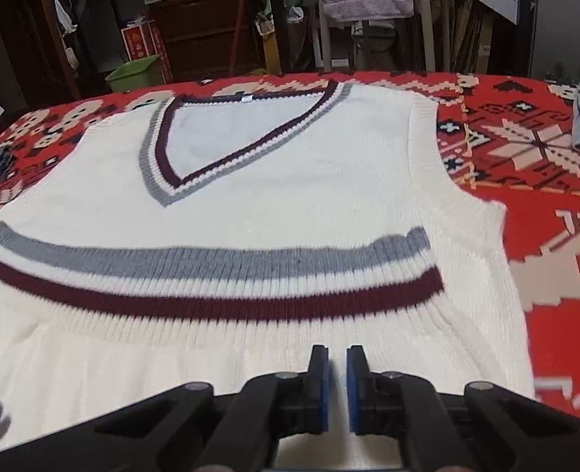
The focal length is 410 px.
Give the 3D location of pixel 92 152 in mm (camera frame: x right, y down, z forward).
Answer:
(-203, -85, 380)

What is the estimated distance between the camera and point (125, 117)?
425 mm

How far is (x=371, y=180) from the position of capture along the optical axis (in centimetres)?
26.1

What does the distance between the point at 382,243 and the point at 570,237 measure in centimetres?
12.0

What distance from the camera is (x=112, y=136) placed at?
39.6 centimetres

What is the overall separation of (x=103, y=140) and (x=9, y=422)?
0.304m

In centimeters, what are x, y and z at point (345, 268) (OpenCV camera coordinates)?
(2.7, 1.6, 20.3)

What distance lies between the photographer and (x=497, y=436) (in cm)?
6.3

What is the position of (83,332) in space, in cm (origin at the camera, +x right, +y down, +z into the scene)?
(-11.7, 5.2, 20.5)

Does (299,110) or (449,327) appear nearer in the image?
(449,327)

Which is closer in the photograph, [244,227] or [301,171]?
[244,227]

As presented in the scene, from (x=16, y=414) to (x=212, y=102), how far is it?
0.354 m

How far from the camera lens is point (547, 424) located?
0.217 ft

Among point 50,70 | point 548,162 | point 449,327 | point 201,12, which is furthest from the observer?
point 50,70

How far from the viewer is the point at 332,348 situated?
17.1cm

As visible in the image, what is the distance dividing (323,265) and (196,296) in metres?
0.068

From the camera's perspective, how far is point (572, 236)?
0.675 feet

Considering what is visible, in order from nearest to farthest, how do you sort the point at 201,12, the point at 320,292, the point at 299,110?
the point at 320,292, the point at 299,110, the point at 201,12

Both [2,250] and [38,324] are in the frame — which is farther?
[2,250]

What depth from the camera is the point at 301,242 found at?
0.227m

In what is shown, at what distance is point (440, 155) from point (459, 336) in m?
0.168

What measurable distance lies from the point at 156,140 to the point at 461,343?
0.321m

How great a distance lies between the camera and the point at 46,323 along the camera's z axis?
0.706 ft
